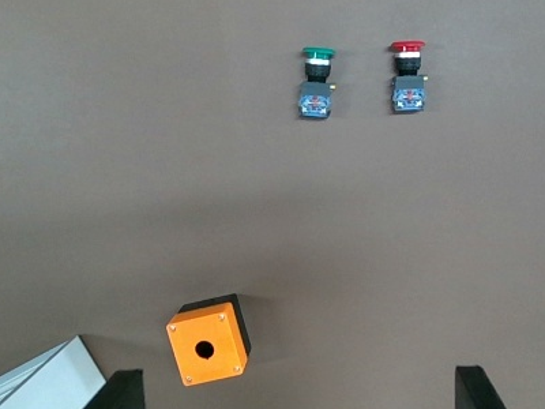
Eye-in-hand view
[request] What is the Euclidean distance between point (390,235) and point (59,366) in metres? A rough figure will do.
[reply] 0.42
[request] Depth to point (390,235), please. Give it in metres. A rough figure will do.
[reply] 0.64
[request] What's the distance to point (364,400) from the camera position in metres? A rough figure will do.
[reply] 0.68
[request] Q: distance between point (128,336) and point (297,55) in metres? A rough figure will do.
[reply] 0.41
